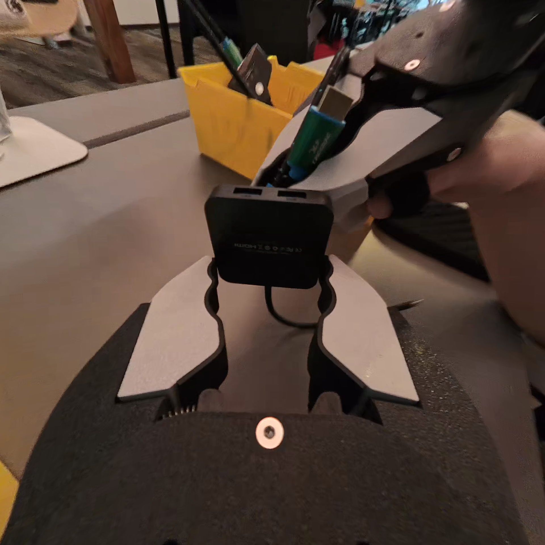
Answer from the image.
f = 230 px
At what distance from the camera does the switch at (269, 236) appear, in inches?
Looks like 4.4 in.
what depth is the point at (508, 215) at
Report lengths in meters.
Roughly 0.169 m from the viewpoint.
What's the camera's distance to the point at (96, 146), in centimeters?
Around 33.6 cm.
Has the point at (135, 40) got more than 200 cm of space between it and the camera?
yes
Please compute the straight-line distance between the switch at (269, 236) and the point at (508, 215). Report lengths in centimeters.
About 18.7 cm.
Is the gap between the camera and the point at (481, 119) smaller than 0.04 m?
no
